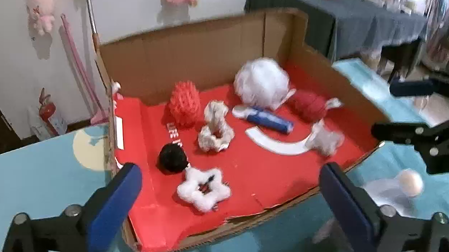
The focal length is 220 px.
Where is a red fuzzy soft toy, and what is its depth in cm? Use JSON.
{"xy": [186, 111], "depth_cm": 31.3}
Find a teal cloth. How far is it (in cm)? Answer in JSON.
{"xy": [44, 163], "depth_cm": 27.3}
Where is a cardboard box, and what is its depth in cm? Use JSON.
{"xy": [204, 52], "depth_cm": 36.3}
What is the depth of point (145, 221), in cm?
20.3
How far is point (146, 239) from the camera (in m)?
0.181
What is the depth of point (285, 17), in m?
0.383
